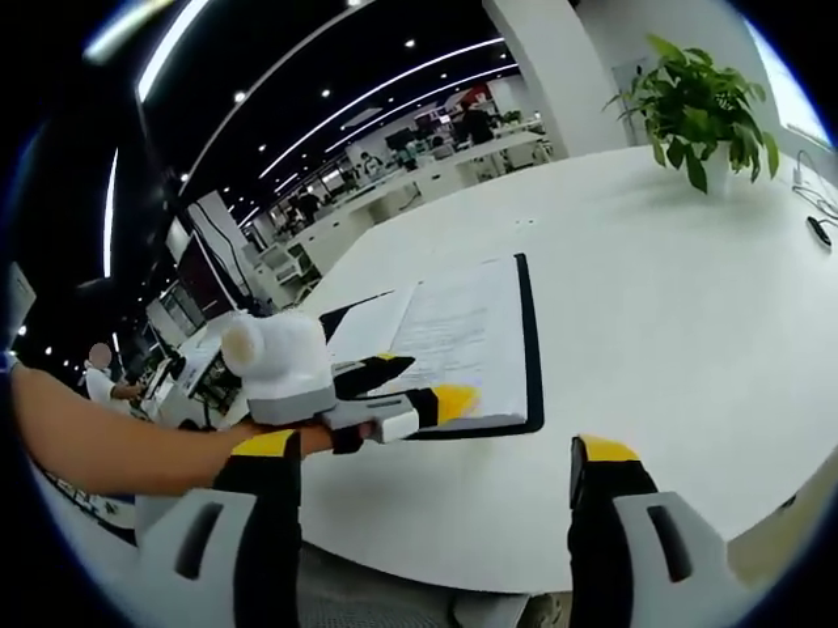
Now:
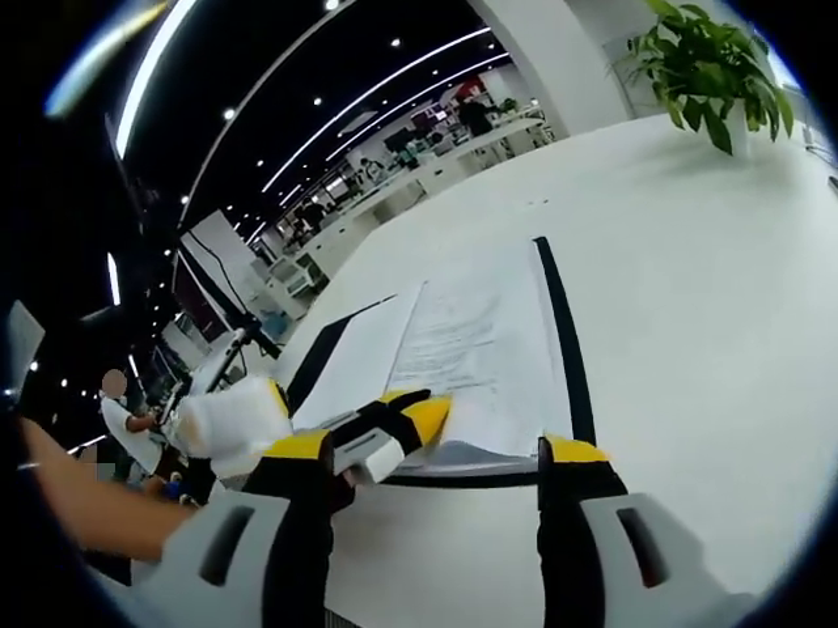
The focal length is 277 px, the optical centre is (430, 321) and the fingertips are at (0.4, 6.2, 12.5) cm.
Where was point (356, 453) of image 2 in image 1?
[377, 411]
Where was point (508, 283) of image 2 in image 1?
[491, 290]
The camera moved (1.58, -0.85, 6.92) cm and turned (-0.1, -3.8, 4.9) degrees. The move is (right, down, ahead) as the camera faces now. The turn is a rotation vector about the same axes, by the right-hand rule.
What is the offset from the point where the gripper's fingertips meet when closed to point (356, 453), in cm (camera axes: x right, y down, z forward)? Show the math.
Match in image 1: (377, 411)
Lens distortion: too large to triangulate
Estimated depth ≈ 16.0 cm
Right of the camera ≈ -4.7 cm
Down from the camera ≈ 8.5 cm
From the fingertips = (right, down, depth) - fingertips = (-4.7, 8.5, 16.0) - (0.4, 6.2, 12.5) = (-5.1, 2.3, 3.5) cm
Is that point where the fingertips would close? no
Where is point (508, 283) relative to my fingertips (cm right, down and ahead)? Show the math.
Match in image 1: (491, 290)
Lens distortion: small
With the camera's turn undone = (491, 290) rotated by (0.1, 3.8, -4.9) degrees = (508, 283)
Disparity in x = 508 - 508 = 0 px, too small to triangulate
Estimated depth ≈ 31.3 cm
Right of the camera ≈ 9.2 cm
Down from the camera ≈ -4.5 cm
From the fingertips = (right, down, depth) - fingertips = (9.2, -4.5, 31.3) - (0.4, 6.2, 12.5) = (8.8, -10.7, 18.8) cm
Is that point where the fingertips would close? no
